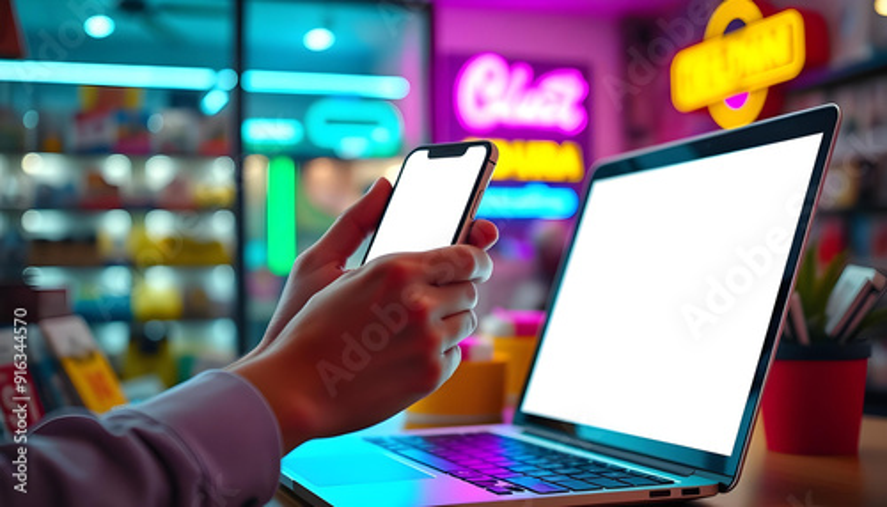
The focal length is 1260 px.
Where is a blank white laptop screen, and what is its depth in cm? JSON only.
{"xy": [671, 295], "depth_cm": 94.0}
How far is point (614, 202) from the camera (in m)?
1.055
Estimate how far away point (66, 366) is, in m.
1.125
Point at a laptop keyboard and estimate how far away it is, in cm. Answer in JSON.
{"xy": [513, 465], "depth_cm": 87.4}
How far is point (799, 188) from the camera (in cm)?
85.8
